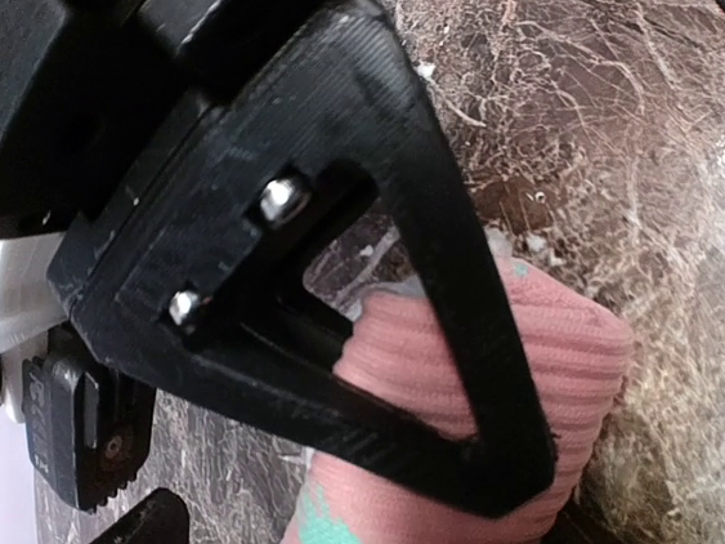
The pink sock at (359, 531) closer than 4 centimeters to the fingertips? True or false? true
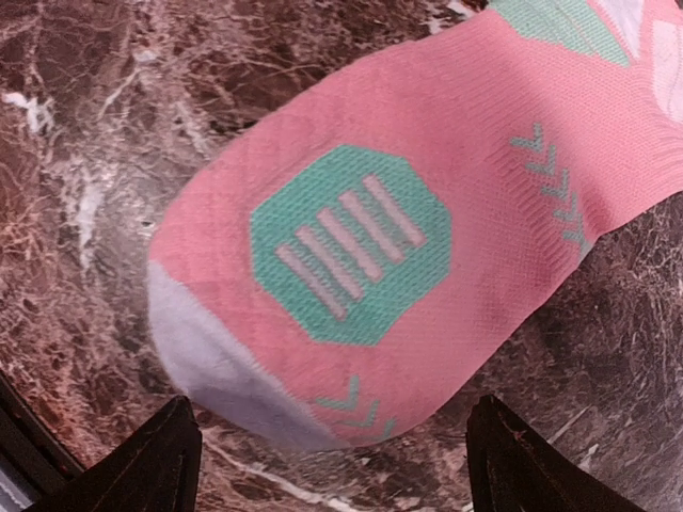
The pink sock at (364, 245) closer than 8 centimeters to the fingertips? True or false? true
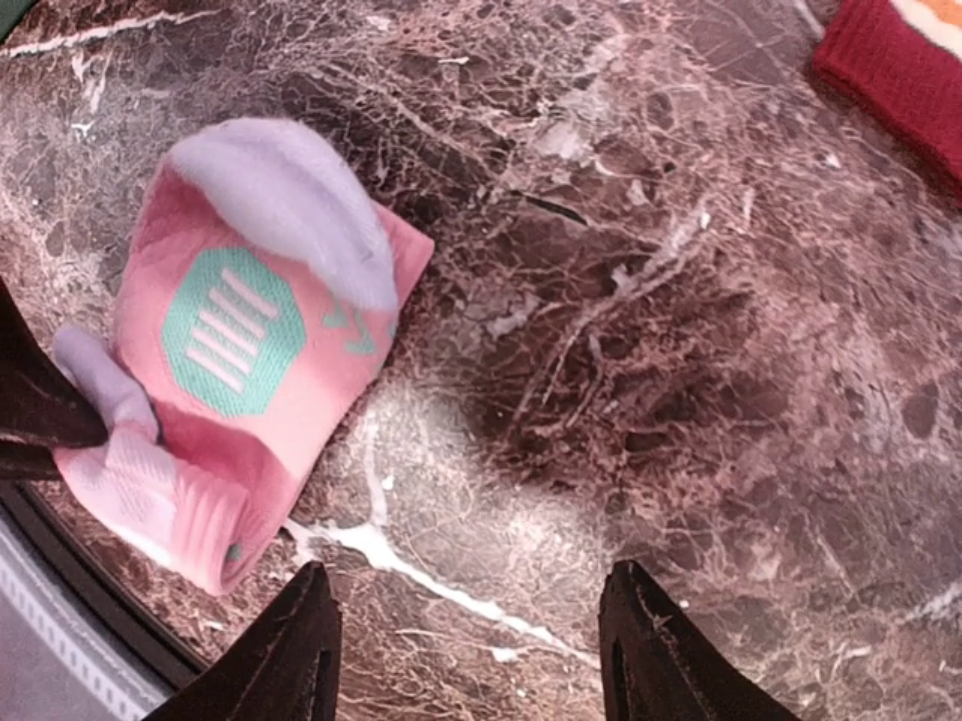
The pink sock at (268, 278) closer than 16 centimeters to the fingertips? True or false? true
